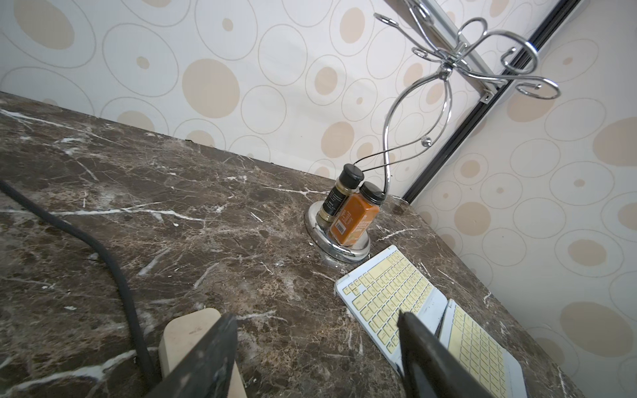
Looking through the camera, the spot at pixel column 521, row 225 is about 63 centimetres away.
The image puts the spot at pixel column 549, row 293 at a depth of 57 centimetres.
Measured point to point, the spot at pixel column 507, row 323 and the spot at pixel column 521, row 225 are 27 centimetres apart.
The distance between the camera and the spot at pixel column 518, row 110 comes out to 68 centimetres.
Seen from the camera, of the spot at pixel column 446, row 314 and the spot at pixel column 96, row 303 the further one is the spot at pixel column 446, row 314.
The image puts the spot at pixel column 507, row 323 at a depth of 52 centimetres.
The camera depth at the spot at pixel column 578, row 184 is 56 centimetres.
